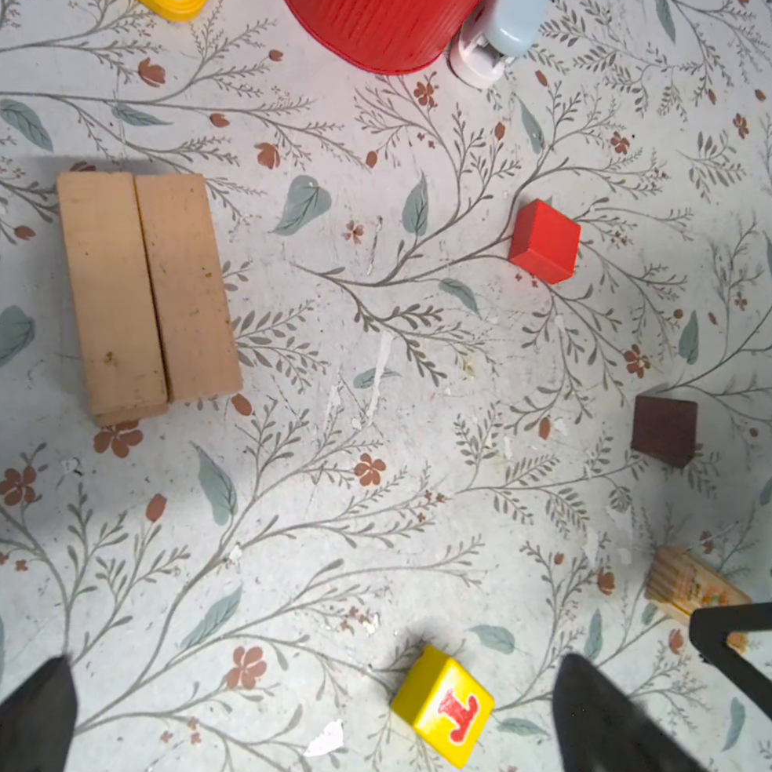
[request] From the camera's spot, on which side of the wooden block at (x=195, y=327) should I tell someone to look for the yellow cube at (x=441, y=703), right or left?
[reply] right
[request] Shifting the wooden block at (x=195, y=327) which way, left or right in the camera view, would widen the horizontal gap between it and the yellow cube at (x=441, y=703)?
[reply] left
[request] Measuring in pixels up from the bottom edge of the photo, is the wooden block at (x=195, y=327) at a greater height than the yellow cube at (x=441, y=703)?
[reply] yes
[request] Suppose the image is a map with north at the bottom. Is the yellow cube at (x=441, y=703) north of the wooden block at (x=195, y=327)?
[reply] yes
